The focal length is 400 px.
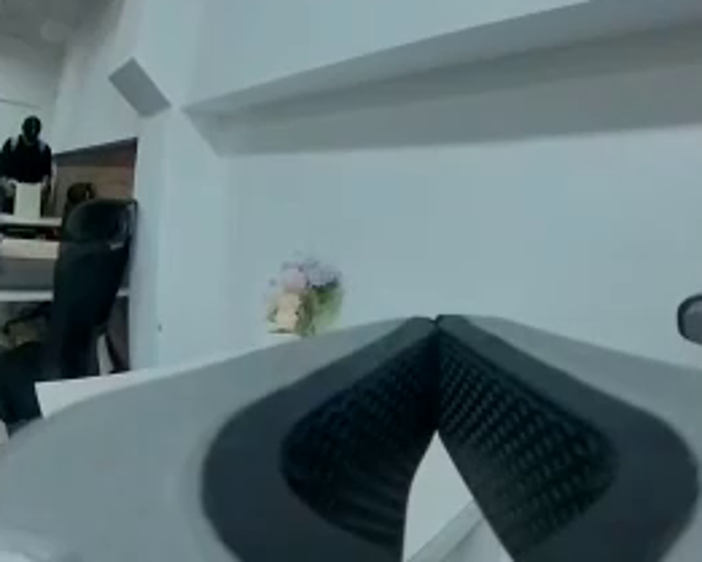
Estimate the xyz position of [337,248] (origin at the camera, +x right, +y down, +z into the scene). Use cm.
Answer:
(-3.3, -7.6, 100.2)

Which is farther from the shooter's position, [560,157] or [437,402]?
[560,157]

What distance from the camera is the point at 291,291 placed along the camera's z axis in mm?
912

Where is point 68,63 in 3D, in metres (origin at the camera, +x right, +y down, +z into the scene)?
(-4.230, -2.702, 4.868)

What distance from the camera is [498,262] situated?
0.689 metres

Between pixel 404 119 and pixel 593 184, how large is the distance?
418mm

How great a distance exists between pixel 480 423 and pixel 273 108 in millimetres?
1223

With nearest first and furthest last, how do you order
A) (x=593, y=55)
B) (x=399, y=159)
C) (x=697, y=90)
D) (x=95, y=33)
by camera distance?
(x=697, y=90), (x=593, y=55), (x=399, y=159), (x=95, y=33)

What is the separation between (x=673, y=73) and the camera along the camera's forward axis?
0.410m

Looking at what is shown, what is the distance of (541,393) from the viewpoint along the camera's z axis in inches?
3.04

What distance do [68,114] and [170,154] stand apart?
4.077m

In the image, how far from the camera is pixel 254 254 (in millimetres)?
1298

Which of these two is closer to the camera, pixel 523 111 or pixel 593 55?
pixel 593 55

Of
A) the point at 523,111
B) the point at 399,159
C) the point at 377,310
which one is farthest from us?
the point at 377,310

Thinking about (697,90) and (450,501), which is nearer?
(697,90)

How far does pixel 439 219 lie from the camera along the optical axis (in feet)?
2.524

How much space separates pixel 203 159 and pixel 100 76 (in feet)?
7.533

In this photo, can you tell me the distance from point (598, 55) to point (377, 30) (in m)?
0.386

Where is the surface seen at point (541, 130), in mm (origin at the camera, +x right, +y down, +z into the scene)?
(312, -234, 583)

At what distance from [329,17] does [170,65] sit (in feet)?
2.657

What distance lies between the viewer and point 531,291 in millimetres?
654

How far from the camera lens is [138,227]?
158.5cm

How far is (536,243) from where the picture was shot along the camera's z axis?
0.630 metres
